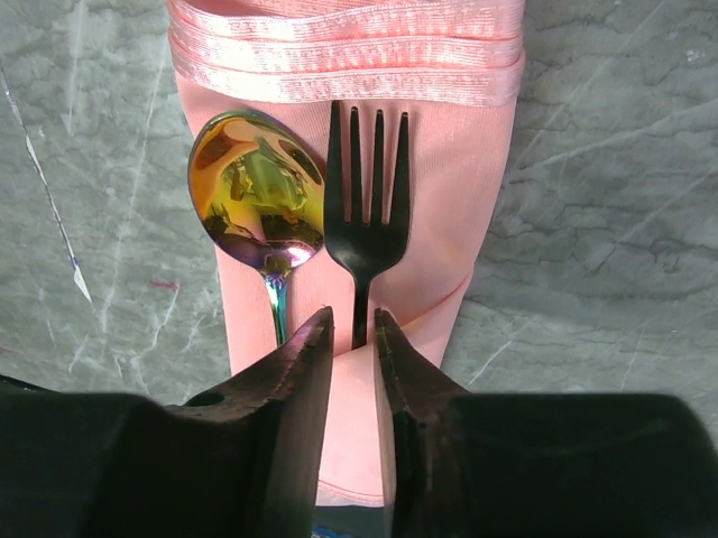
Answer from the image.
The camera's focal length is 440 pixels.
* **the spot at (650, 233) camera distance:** 13 centimetres
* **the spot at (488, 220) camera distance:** 13 centimetres
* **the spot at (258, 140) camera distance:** 12 centimetres
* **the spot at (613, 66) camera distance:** 11 centimetres
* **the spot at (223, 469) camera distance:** 5 centimetres
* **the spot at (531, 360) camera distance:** 17 centimetres
